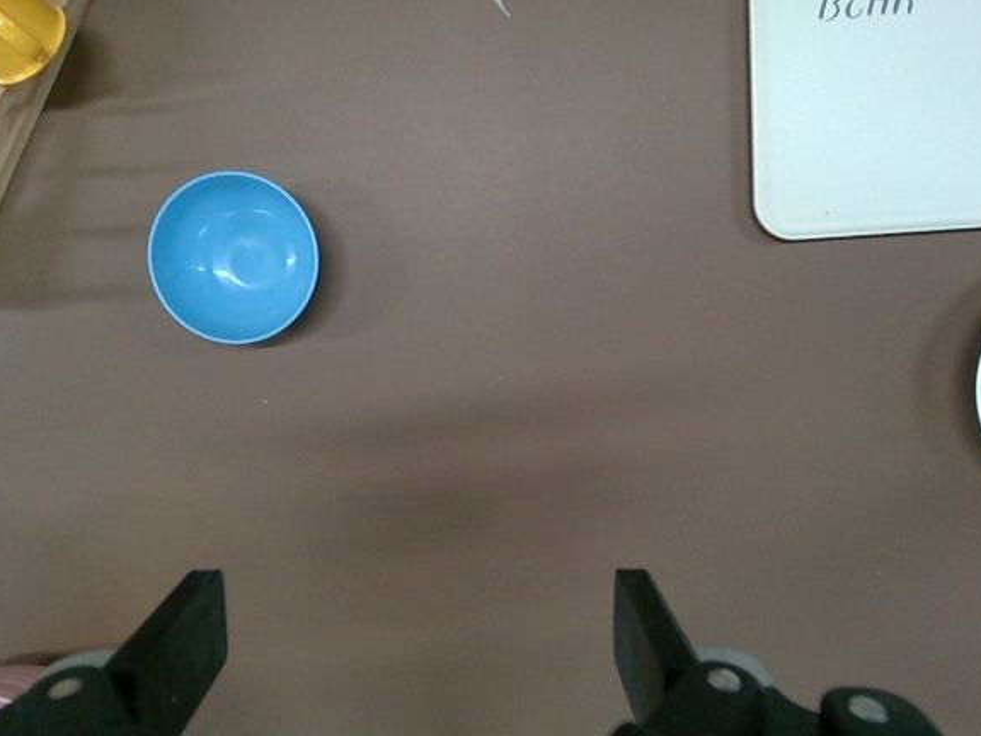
In the left-right direction, the blue bowl @ [232, 246] is displaced from the claw by 183 millimetres left.
Along the gripper's pointing direction, the blue bowl @ [232, 246] lies ahead of the fingertips by 394 millimetres.
In the camera picture, the jaws need to travel toward the blue bowl @ [232, 246] by going up.
